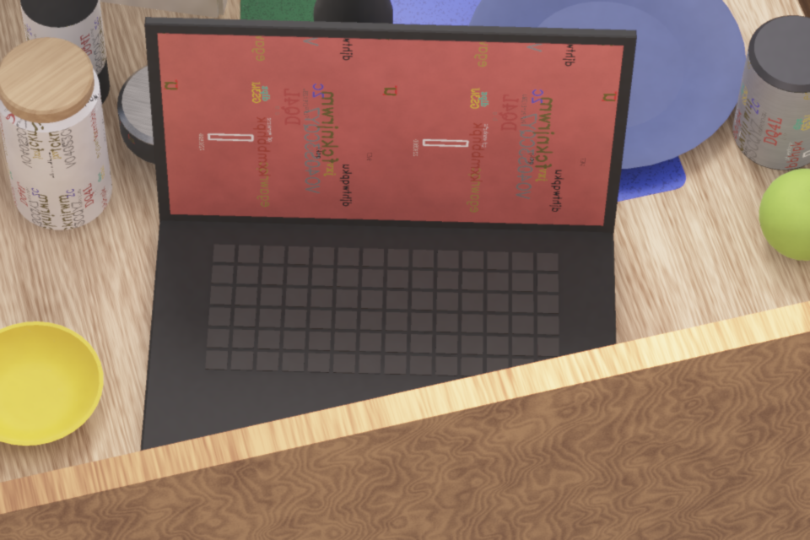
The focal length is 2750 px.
Prompt: The jar at (54, 133) — depth in feet? Leave out the unit.
Response: 7

Prompt: depth from camera for the laptop at (374, 210)
In feet, please. Leave out the unit.
Response: 7

Prompt: Can you measure the bowl at (45, 382) to the laptop at (374, 210) in feet? Leave out the unit.
Response: 1

Prompt: Please compute the straight-line distance between pixel (388, 255) and pixel (42, 24). In feet, please. Leave out the unit.
Response: 1

Prompt: Give the depth of the bowl at (45, 382) relative to the camera. In feet, please. Leave out the unit.
Response: 7

Prompt: What distance separates pixel (289, 342) from the camera in feet? Leave out the unit.
Response: 7

Prompt: How far back from the lens is pixel (191, 226) in feet? Leave out the unit.
Response: 7

Prompt: Depth to pixel (655, 143), please. In feet, please. Leave out the unit.
Response: 7

